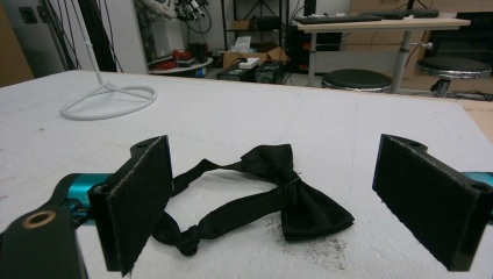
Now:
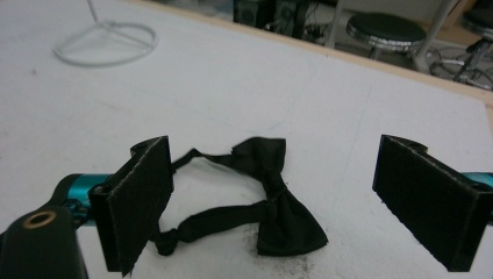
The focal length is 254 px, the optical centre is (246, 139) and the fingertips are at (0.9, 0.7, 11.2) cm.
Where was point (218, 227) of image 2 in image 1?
[238, 220]
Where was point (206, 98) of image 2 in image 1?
[208, 128]
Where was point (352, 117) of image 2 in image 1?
[347, 126]
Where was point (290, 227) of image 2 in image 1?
[312, 210]
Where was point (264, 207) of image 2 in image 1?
[284, 191]
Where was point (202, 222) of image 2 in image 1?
[222, 215]
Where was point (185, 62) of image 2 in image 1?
[184, 107]
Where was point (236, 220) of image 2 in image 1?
[257, 209]
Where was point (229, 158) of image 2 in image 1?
[240, 164]
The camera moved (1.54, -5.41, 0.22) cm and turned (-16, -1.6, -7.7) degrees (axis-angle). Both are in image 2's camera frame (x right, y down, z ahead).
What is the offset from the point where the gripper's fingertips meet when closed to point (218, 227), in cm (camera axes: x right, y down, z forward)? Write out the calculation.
Match in image 1: (238, 220)
Lens distortion: small
Corrected for the turn = (238, 220) rotated by (16, 1.6, 7.7) degrees = (240, 145)
Shift in y = 145 - 227 = -82 px
Pixels from centre = 145 - 139 = 6 px
Depth = (focal length * move down - pixels from centre * move ahead) / shift = (254 * (-5.41) - 6 * 0.22) / (-82) = (-1374.14 - 1.32) / (-82) = -1375.46 / (-82) = 16.8 cm
Right of the camera = (x - centre x) * depth / focal length = (218 - 246) * 16.8 / 254 = -1.9 cm
Down from the camera = (y - centre y) * depth / focal length = (227 - 139) * 16.8 / 254 = 5.8 cm
Offset = (right, down, depth) - fingertips = (-1.9, 5.8, 16.8) - (0.9, 0.7, 11.2) = (-2.8, 5.1, 5.6) cm
Is that point where the fingertips would close? no
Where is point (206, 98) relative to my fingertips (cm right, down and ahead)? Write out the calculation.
Match in image 1: (208, 128)
Lens distortion: small
Corrected for the turn = (208, 128) rotated by (16, 1.6, 7.7) degrees = (220, 50)
Shift in y = 50 - 98 = -48 px
Pixels from centre = 50 - 139 = -89 px
Depth = (focal length * move down - pixels from centre * move ahead) / shift = (254 * (-5.41) - (-89) * 0.22) / (-48) = (-1374.14 - (-19.58)) / (-48) = -1354.56 / (-48) = 28.2 cm
Right of the camera = (x - centre x) * depth / focal length = (206 - 246) * 28.2 / 254 = -4.4 cm
Down from the camera = (y - centre y) * depth / focal length = (98 - 139) * 28.2 / 254 = -4.6 cm
Offset = (right, down, depth) - fingertips = (-4.4, -4.6, 28.2) - (0.9, 0.7, 11.2) = (-5.3, -5.3, 17.0) cm
Is that point where the fingertips would close? no
